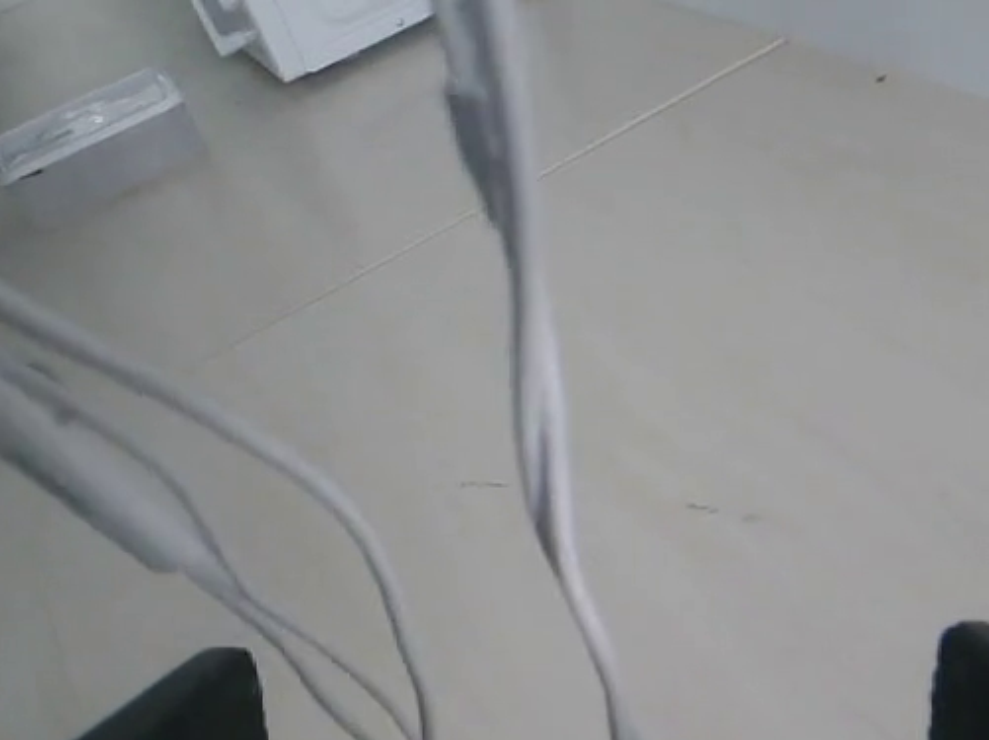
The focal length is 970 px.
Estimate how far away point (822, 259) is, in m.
0.587
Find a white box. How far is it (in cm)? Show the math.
Location: (125, 133)
Edges: (10, 190), (185, 103)
Size in the image = sqrt((185 - 10)**2 + (190 - 103)**2) = 195 px
Real size ~ 17.5 cm
Distance = focal length * real size / size in the image = 970 * 17.5 / 195 = 87.1 cm
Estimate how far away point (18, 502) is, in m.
0.625
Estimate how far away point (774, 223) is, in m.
0.627
